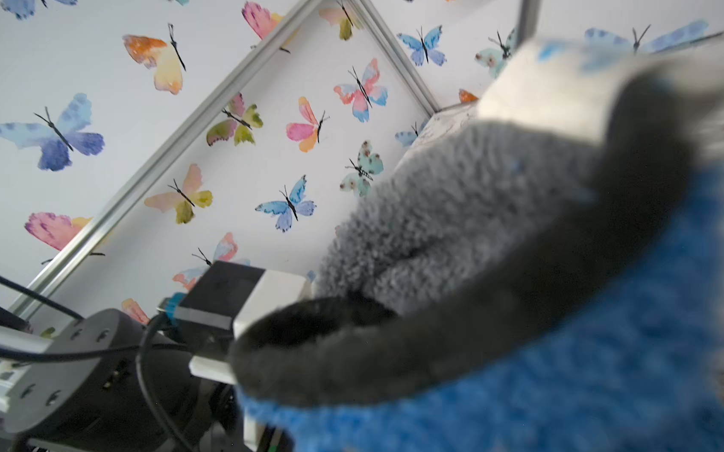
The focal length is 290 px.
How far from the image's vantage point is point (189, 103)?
0.608m

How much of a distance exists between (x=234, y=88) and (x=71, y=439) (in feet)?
1.967

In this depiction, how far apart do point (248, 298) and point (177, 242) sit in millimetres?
626

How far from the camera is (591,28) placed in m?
0.438

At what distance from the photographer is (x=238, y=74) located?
1.958 ft

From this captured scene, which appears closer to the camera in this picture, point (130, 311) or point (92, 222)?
point (92, 222)

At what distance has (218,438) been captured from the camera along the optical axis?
0.556 ft

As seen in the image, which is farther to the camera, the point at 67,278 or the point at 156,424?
the point at 67,278

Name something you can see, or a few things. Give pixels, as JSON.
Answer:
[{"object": "rag", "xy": [541, 369]}]

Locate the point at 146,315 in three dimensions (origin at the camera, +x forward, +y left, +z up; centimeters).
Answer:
(62.3, 44.8, -17.4)

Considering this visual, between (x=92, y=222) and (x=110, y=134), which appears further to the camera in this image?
(x=110, y=134)

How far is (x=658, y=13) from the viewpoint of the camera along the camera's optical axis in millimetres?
373

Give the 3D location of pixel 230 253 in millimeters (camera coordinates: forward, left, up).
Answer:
(680, 303, -60)

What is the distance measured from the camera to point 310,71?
692mm

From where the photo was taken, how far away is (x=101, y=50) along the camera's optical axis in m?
0.546

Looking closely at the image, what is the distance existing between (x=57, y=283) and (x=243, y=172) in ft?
1.187

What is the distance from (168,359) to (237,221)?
55.9 cm

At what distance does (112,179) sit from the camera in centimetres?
57.4
